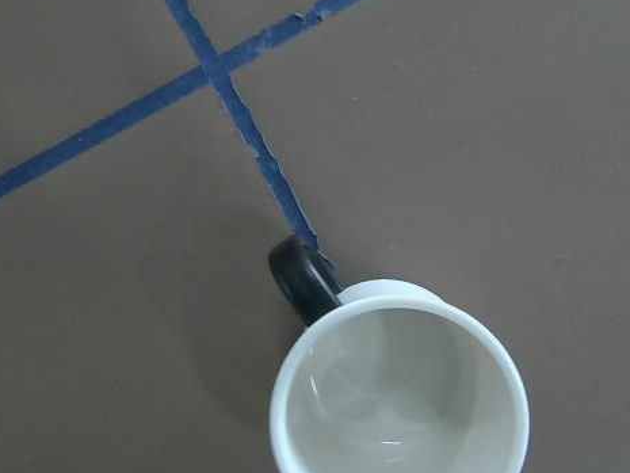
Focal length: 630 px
[request] How far would I have to move to get from the point at (x=530, y=12) to the point at (x=248, y=194) in a straight line? Measure in centimeters.
[reply] That's roughly 18.7 centimetres.
[request] Could you tell me how far apart the point at (x=313, y=155) and the point at (x=447, y=183) really are? Measure in centimeters.
[reply] They're about 7.6 centimetres apart.
[request] Distance, the point at (x=64, y=141) to the point at (x=282, y=125)? Measure in centimeters.
[reply] It's about 11.8 centimetres.
[request] At what distance from the camera does the point at (x=282, y=125) appear? Measure in centimeters.
[reply] Approximately 34.8 centimetres.
[request] For this image, determine the depth of the point at (x=447, y=183). Measure in centimeters.
[reply] About 34.5 centimetres.
[request] In this picture, how far from the camera is the point at (x=248, y=194)? Measure in centimeters.
[reply] About 34.9 centimetres from the camera.
